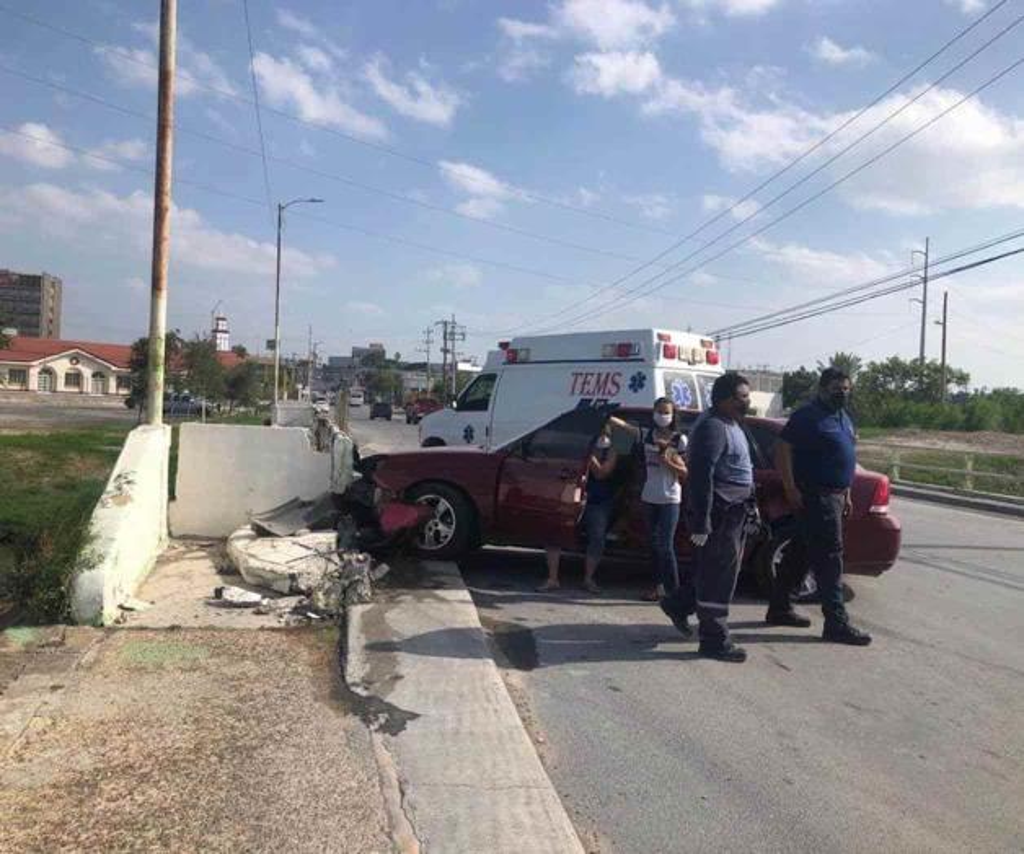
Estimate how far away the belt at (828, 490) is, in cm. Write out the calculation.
Endpoints: (800, 488), (850, 492)
Real size ~ 33.3 cm
Apparent size = sqrt((850 - 800)**2 + (492 - 488)**2) = 50 px
Focal length ~ 910 px
Depth = focal length * real size / apparent size = 910 * 33.3 / 50 = 606.1 cm
